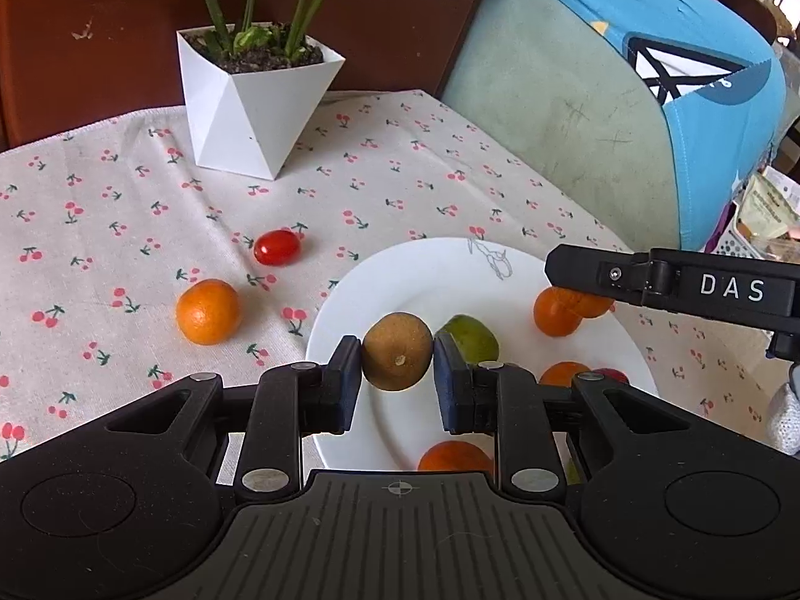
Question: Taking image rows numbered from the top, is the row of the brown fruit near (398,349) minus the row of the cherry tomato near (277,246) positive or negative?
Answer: positive

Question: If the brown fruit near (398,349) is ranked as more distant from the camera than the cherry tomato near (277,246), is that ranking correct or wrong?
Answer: wrong

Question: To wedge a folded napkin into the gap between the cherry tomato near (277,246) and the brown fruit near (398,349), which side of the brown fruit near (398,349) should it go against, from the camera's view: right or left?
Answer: left

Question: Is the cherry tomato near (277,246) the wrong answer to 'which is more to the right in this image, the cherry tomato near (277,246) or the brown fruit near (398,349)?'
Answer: yes

